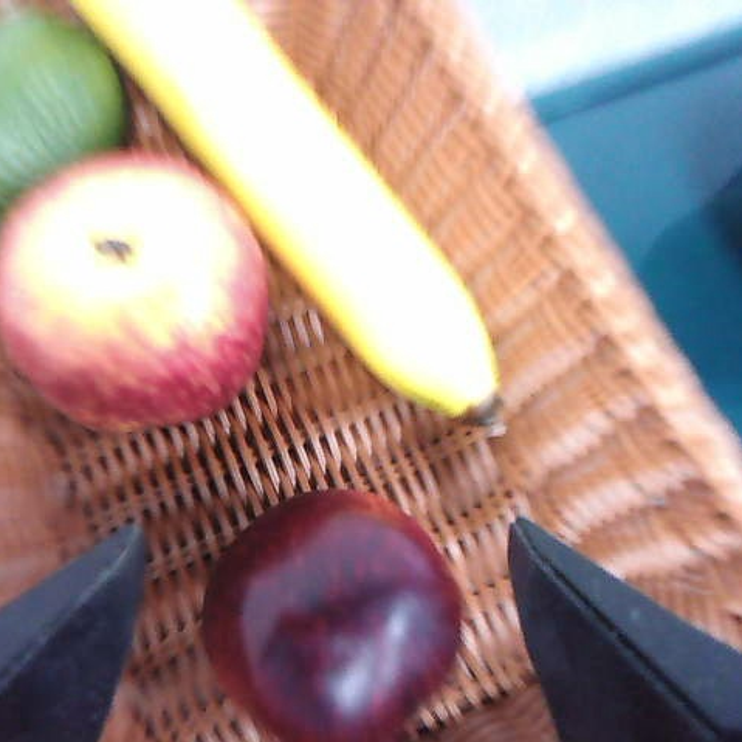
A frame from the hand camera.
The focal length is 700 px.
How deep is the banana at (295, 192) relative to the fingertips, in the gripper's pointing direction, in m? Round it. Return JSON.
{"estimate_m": 0.10}

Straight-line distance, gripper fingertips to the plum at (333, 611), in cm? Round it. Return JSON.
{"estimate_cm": 3}

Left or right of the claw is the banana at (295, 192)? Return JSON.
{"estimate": "left"}

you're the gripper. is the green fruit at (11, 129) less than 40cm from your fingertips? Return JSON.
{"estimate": true}

